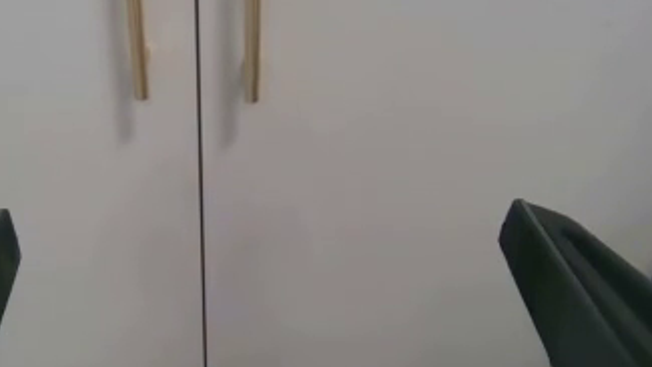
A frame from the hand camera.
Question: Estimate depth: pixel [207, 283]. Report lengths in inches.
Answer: 23.7 inches

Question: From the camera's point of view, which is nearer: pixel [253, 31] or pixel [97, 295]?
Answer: pixel [253, 31]

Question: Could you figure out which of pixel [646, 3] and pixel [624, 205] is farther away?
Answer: pixel [624, 205]

